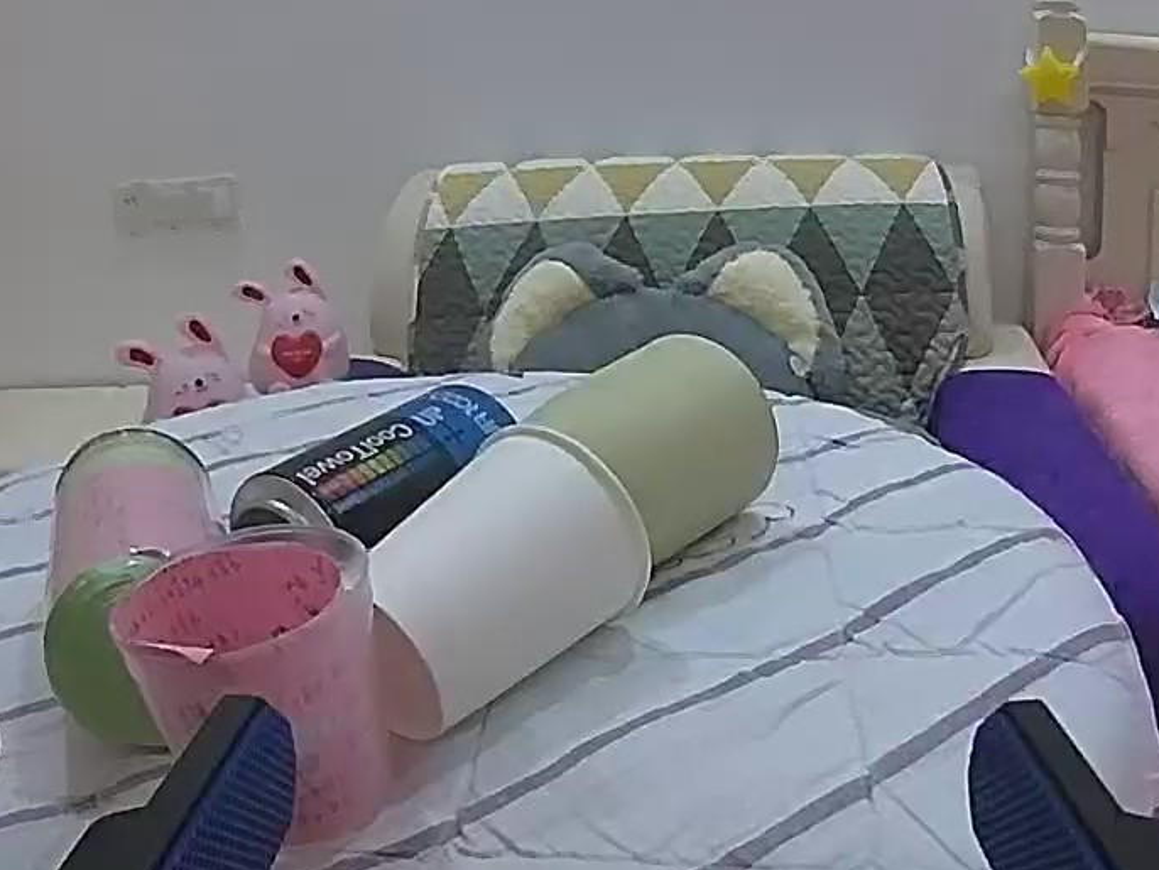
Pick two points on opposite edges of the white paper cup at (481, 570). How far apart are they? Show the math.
Actual size ≈ 5.9 cm
Edges: (432, 497), (543, 663)
Apparent size = √((543 − 432)² + (663 − 497)²) = 200 px
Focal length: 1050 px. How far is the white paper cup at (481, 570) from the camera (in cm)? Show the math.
Depth = focal length × actual size / apparent size = 1050 × 5.9 / 200 = 31.0 cm
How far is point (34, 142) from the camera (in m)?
1.521
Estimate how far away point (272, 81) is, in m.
1.414
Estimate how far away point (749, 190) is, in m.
1.229
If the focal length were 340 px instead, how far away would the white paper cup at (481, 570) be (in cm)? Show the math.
Depth = focal length × actual size / apparent size = 340 × 5.9 / 200 = 10.0 cm
